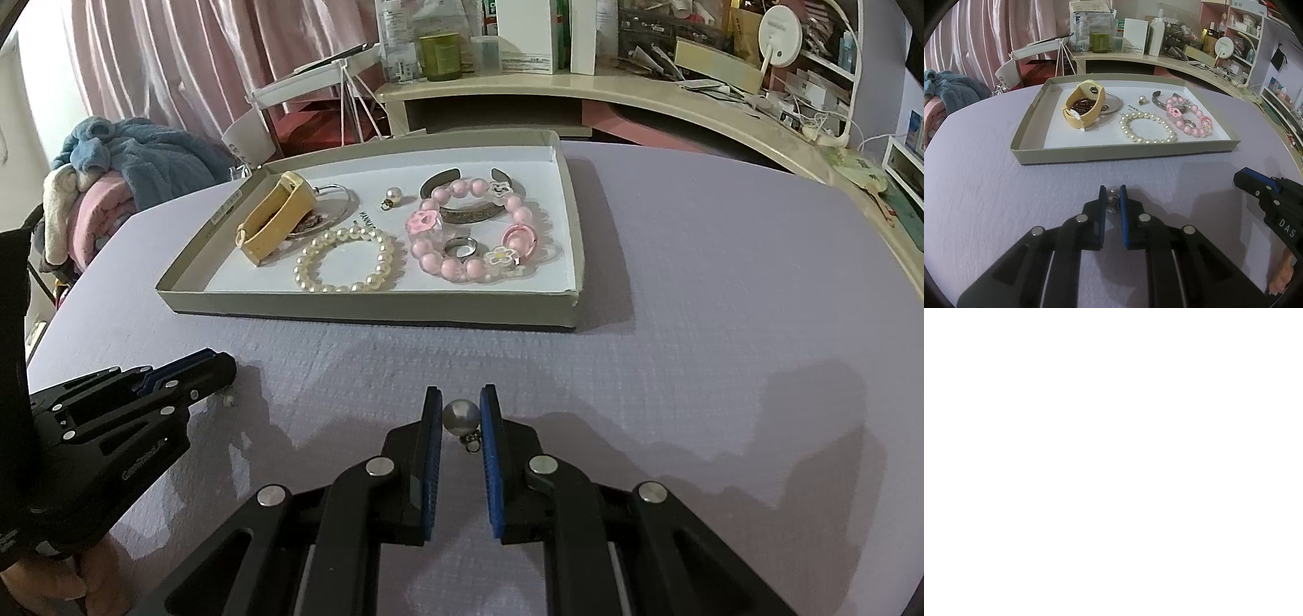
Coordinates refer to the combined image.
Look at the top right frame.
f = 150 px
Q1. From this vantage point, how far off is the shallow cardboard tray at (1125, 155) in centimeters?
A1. I'd estimate 15cm.

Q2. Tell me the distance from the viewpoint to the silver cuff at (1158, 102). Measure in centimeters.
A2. Maybe 23cm.

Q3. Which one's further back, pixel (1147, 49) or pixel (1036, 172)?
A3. Pixel (1147, 49) is the more distant one.

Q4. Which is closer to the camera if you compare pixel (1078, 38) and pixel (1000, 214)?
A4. pixel (1000, 214)

